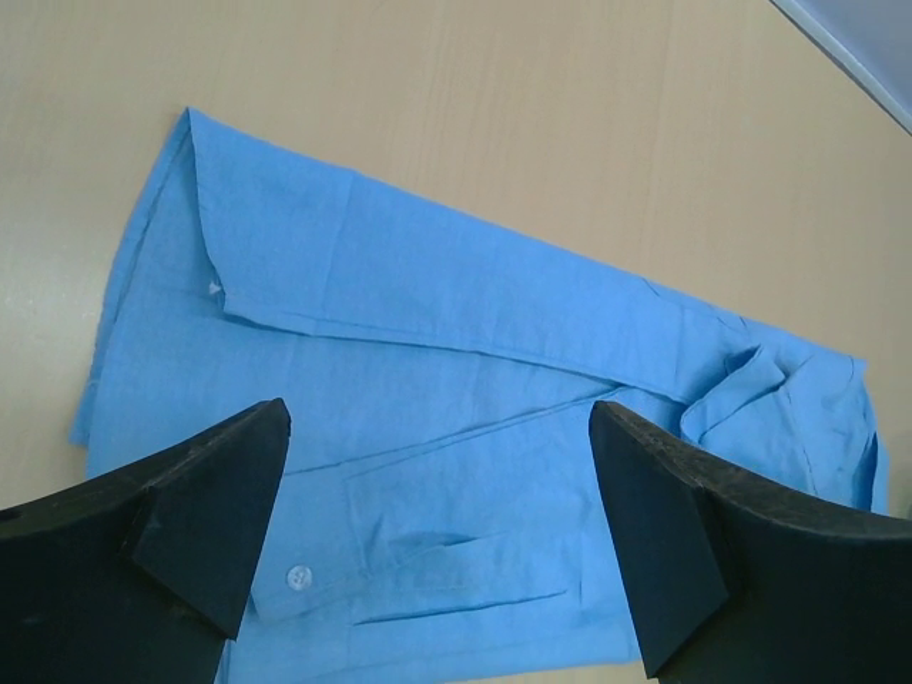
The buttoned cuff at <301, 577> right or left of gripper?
left
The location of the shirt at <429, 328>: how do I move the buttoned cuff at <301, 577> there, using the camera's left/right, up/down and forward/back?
right 0.058 metres, up 0.120 metres, forward 0.049 metres
